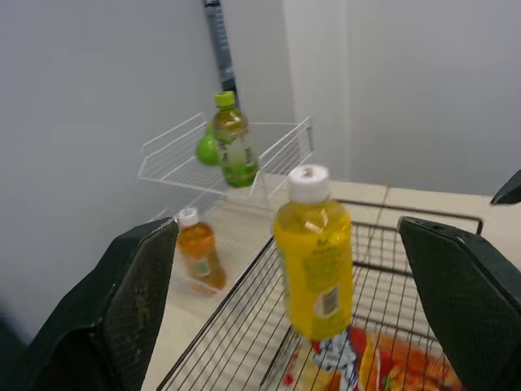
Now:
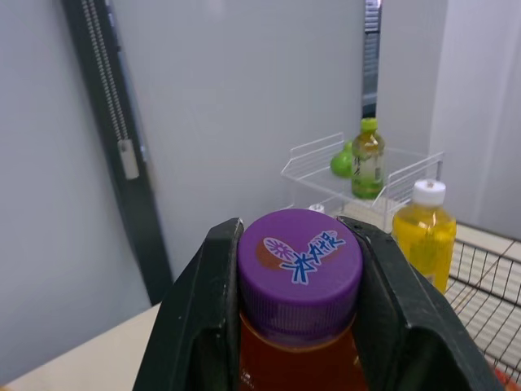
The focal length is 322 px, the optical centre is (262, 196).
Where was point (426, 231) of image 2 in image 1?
[318, 237]
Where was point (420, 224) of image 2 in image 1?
[308, 225]
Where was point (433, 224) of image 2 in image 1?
[324, 224]
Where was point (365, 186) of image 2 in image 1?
[237, 173]
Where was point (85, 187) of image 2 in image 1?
out of view
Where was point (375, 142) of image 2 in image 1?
[237, 120]
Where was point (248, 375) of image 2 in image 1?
out of view
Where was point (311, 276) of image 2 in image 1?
moved
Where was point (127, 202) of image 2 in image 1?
out of view
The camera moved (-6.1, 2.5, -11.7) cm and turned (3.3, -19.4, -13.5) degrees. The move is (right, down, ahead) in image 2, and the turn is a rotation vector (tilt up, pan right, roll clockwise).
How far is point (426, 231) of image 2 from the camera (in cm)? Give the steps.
Same point in image 1: (318, 237)
Lens distortion: small
With the camera's turn undone = (318, 237) rotated by (-3.3, 19.4, 13.5) degrees = (427, 290)
Parallax in y = 290 - 231 = 59 px
Pixels from centre = 290 - 196 = 94 px
Depth = (focal length * move down - pixels from centre * move ahead) / parallax = (322 * 2.5 - 94 * (-11.7)) / 59 = (805 - (-1099.8)) / 59 = 1904.8 / 59 = 32.3 cm
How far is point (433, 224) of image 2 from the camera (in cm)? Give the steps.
Same point in image 1: (324, 224)
Lens distortion: small
With the camera's turn undone = (324, 224) rotated by (-3.3, 19.4, 13.5) degrees = (438, 278)
Parallax in y = 278 - 224 = 54 px
Pixels from centre = 278 - 196 = 82 px
Depth = (focal length * move down - pixels from centre * move ahead) / parallax = (322 * 2.5 - 82 * (-11.7)) / 54 = (805 - (-959.4)) / 54 = 1764.4 / 54 = 32.7 cm
